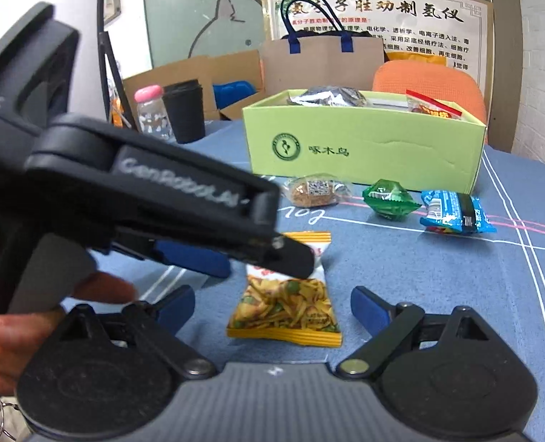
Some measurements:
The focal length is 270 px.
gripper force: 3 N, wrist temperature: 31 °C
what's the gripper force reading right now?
the gripper force is 3 N.

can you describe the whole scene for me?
a black gripper is reaching over a table with a blue covering, with a shiny gold and reddish packet between its fingers and a person's hand at the left edge. a few other small wrapped packets lie further back, in front of a pale green box with more packets in it. behind that there's an orange chair, a paper bag with dark blue handles and a poster with chinese writing.

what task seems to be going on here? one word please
grasping

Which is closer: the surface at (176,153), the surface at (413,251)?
the surface at (176,153)

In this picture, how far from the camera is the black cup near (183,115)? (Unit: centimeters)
49.5 cm

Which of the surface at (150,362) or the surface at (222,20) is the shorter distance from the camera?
the surface at (150,362)

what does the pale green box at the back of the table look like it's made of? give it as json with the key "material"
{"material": "cardboard"}

